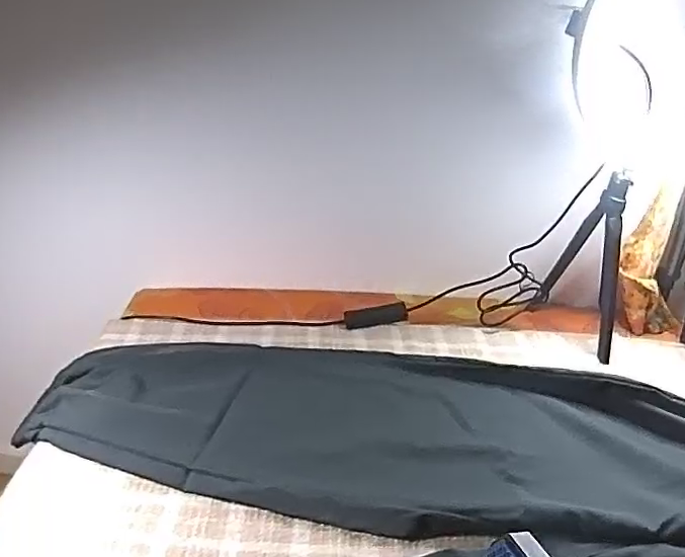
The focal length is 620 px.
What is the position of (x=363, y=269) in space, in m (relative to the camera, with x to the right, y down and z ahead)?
(0.024, -0.010, 0.711)

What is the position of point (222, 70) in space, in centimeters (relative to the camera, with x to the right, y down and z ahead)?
(-11.9, -22.1, 62.3)

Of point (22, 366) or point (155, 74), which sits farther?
point (22, 366)

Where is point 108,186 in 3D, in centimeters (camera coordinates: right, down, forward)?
(-26.3, -11.0, 67.3)

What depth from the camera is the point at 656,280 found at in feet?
2.243

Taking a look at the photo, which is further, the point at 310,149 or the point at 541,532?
the point at 310,149

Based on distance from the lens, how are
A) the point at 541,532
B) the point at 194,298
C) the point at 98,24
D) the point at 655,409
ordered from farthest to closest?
the point at 194,298, the point at 98,24, the point at 655,409, the point at 541,532

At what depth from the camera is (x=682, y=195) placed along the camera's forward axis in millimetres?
649

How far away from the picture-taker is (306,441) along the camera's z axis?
18.49 inches

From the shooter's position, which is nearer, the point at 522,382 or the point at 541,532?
the point at 541,532

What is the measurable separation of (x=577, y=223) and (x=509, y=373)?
21.2 centimetres

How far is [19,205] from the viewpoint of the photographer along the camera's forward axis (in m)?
0.679

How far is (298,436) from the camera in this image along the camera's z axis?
0.472 meters

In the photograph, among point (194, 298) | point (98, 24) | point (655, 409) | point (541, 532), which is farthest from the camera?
point (194, 298)

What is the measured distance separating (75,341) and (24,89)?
333 mm

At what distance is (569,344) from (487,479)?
261 mm

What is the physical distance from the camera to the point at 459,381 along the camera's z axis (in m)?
0.563

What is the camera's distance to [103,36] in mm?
604

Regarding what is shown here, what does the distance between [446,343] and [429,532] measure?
26.1 centimetres

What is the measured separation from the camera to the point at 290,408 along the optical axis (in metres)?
0.507

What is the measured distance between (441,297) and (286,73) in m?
0.297

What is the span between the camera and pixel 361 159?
0.661 meters

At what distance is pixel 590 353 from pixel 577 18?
0.340 m
